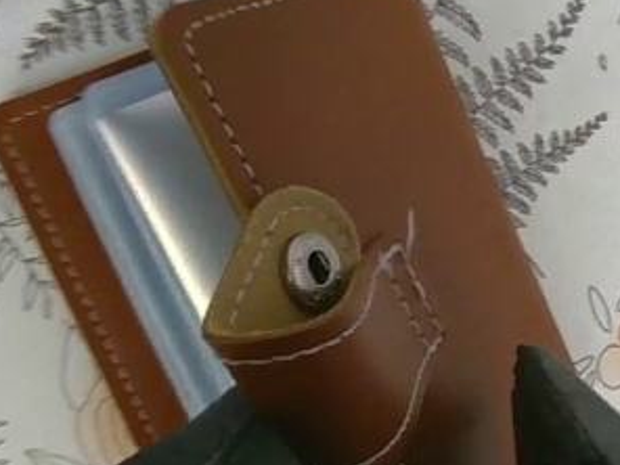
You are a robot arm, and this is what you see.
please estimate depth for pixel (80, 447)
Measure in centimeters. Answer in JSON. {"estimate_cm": 17.8}
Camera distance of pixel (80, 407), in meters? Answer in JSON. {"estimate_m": 0.178}
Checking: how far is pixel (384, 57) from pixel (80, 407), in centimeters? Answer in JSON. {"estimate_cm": 8.8}
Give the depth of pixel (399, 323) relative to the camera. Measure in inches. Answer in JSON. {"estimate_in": 4.6}
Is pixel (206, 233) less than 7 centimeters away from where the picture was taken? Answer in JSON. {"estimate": false}
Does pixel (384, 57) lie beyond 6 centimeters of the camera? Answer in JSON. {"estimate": true}
